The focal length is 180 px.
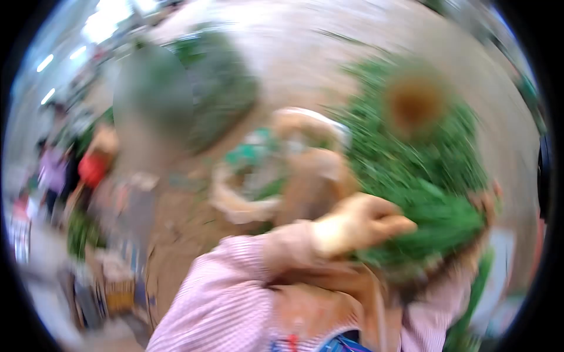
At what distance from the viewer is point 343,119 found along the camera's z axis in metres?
0.79

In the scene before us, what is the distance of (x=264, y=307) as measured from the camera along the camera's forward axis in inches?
7.02

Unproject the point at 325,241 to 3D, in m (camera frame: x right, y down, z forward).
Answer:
(0.067, 0.086, 0.228)

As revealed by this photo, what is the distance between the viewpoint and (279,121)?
2.756 ft

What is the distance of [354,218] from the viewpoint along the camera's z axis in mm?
225

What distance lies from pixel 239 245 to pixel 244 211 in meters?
0.35

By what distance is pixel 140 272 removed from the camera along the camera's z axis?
2.660 feet

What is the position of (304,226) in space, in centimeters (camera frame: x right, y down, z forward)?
(4.0, 7.2, 26.0)

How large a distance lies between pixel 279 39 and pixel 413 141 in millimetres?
1176

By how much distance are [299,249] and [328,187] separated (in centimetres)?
13.5

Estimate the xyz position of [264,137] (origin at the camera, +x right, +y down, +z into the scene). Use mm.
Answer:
(-60, -192, 841)

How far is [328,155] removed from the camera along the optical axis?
35.2 cm

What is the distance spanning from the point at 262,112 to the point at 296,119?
20.6 centimetres

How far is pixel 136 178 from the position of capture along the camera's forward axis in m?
0.99

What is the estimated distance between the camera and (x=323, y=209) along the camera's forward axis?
0.33 meters

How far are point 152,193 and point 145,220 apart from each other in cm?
18.1

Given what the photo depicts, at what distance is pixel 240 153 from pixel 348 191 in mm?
590

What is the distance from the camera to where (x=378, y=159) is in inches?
26.22
